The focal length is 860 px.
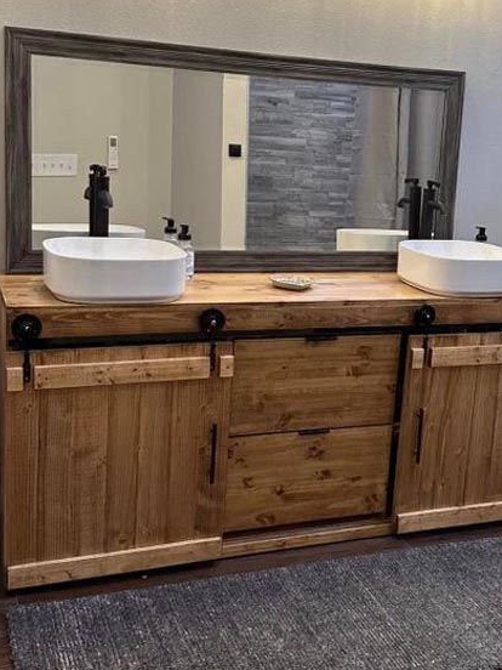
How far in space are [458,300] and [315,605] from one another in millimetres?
1112

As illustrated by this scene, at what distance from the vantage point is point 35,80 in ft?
9.37

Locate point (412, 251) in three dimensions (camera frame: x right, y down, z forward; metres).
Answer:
(0.59, -0.30, 3.11)

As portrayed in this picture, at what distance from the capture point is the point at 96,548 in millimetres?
2734

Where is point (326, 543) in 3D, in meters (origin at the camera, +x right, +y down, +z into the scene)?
(0.27, 0.72, 3.03)

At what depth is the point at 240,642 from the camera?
8.07ft

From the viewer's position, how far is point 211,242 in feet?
10.4

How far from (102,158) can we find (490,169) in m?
1.57

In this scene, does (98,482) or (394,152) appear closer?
(98,482)

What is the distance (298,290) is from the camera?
9.64 ft

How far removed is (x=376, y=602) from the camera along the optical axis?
2.67m

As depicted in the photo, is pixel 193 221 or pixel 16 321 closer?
pixel 16 321

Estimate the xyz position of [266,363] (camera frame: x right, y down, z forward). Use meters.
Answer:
(0.05, 0.09, 2.80)

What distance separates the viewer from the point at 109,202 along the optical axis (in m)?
2.92

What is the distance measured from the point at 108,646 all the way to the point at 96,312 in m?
0.92

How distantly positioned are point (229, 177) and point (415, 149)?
30.0 inches

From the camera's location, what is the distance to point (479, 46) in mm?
3315

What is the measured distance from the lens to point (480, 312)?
2.99m

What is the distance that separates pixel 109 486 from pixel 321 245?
122 centimetres

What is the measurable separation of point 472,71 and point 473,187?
0.46 metres
